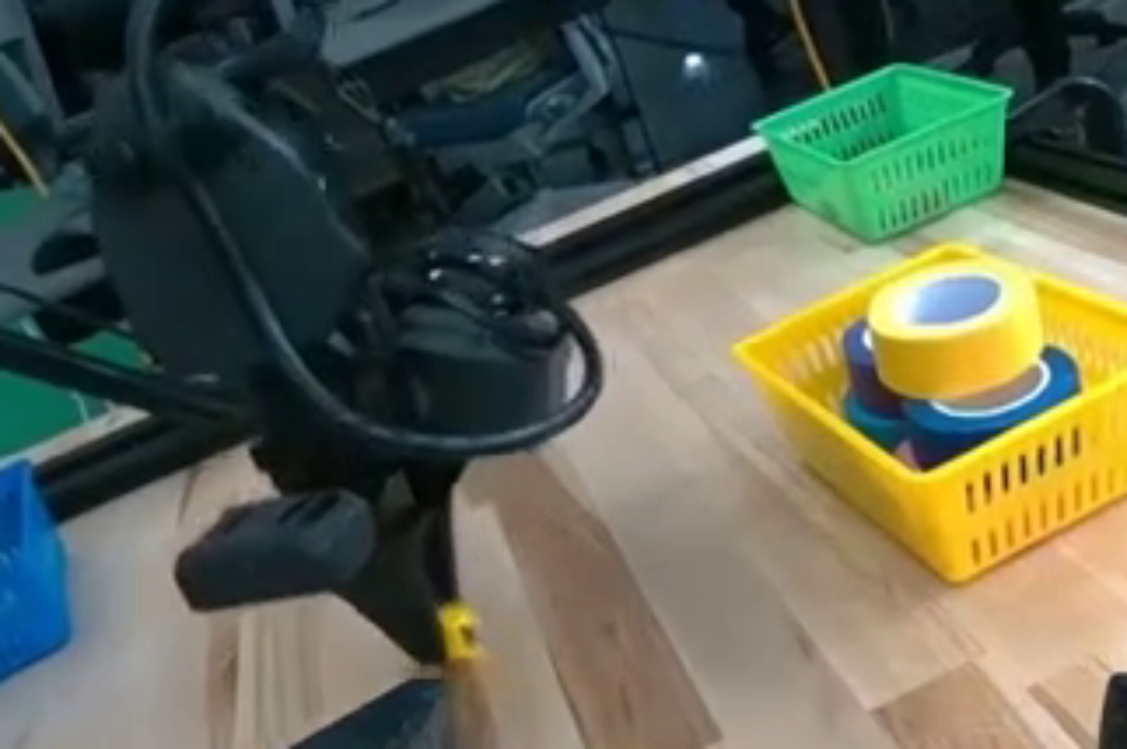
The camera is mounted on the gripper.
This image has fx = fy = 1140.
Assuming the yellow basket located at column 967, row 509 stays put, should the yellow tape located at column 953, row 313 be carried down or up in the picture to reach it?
down
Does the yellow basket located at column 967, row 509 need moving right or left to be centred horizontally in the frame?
left
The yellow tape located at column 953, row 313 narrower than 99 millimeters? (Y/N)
Y
